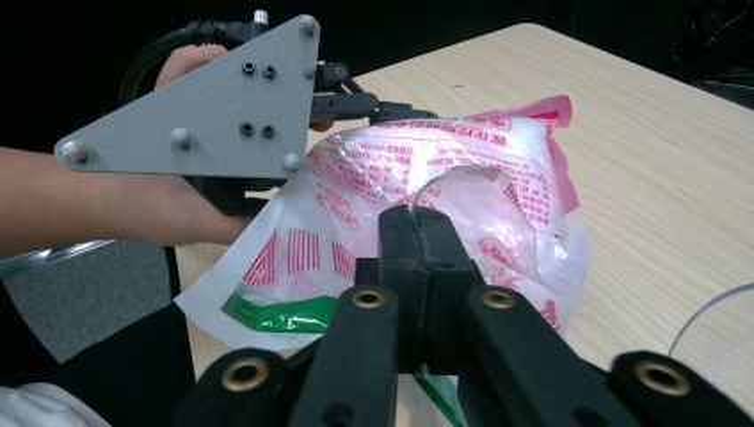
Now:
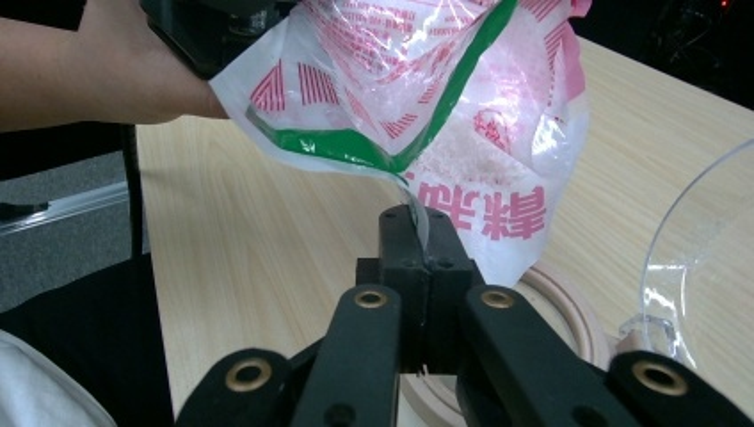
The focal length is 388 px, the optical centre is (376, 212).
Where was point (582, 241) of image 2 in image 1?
[607, 288]
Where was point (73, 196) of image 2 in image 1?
hidden
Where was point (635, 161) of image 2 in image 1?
[663, 193]
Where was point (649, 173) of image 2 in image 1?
[678, 207]
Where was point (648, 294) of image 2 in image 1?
hidden
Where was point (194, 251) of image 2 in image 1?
hidden
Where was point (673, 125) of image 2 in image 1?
[703, 148]
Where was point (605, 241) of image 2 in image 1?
[632, 288]
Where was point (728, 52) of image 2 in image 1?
out of view
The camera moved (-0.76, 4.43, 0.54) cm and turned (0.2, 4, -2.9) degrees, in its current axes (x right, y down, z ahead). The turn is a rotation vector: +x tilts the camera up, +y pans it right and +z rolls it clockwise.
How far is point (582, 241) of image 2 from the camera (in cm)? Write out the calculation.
In image 1: (607, 288)
Lens distortion: small
With the camera's turn undone = (607, 288) rotated by (-0.2, -4, 2.9) degrees = (568, 297)
Parallax in y = 297 - 241 = 56 px
Pixels from centre = 297 - 212 = 85 px
Depth = (focal length * move down - pixels from centre * move ahead) / parallax = (388 * 4.43 - 85 * 0.54) / 56 = (1718.84 - 45.9) / 56 = 1672.94 / 56 = 29.9 cm
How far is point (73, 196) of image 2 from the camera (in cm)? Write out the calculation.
In image 1: hidden, so can't triangulate
Depth ≈ 118.3 cm
